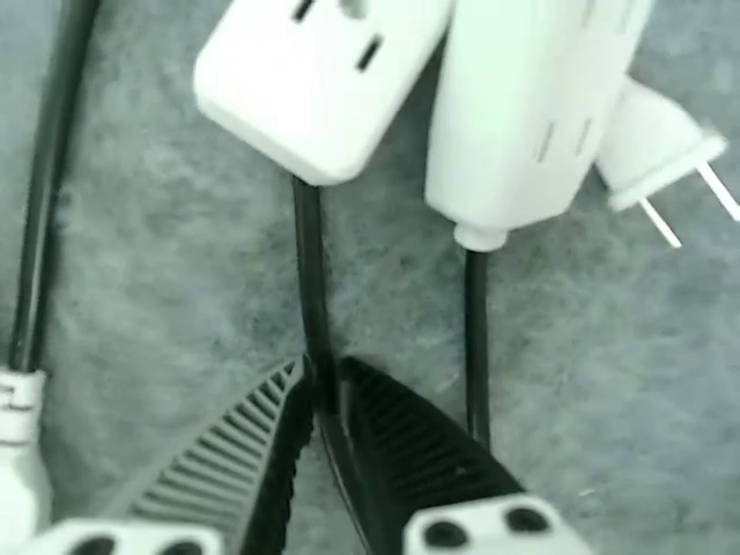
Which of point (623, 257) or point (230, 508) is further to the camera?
point (623, 257)

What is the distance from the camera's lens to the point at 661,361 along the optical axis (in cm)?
13.6

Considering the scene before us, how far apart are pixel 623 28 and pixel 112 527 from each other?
112mm

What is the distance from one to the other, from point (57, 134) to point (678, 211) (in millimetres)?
137

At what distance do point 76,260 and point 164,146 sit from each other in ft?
0.093

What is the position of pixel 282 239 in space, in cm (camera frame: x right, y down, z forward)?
(-1.8, -0.8, 11.0)

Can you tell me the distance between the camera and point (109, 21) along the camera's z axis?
3.74 inches

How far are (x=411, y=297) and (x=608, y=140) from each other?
5.4 cm

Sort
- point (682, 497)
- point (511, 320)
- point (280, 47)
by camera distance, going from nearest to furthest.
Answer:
1. point (280, 47)
2. point (511, 320)
3. point (682, 497)

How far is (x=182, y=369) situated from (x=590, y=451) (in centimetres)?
10.5

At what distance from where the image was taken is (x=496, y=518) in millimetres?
74

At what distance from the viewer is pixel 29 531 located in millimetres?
105

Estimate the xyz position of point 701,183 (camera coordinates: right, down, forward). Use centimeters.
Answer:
(8.1, -2.3, 12.7)

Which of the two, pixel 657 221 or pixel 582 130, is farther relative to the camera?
pixel 657 221

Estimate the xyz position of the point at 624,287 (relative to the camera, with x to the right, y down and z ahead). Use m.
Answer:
(0.063, 0.002, 0.129)

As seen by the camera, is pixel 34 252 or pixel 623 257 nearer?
pixel 34 252

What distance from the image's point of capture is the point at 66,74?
9.4 cm

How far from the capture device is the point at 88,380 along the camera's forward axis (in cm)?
10.9

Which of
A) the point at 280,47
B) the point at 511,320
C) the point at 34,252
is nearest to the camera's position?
the point at 280,47

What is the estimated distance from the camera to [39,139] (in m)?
0.096

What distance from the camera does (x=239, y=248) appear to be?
108 mm

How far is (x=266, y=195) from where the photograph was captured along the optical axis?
107 mm

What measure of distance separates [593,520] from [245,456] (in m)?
0.105
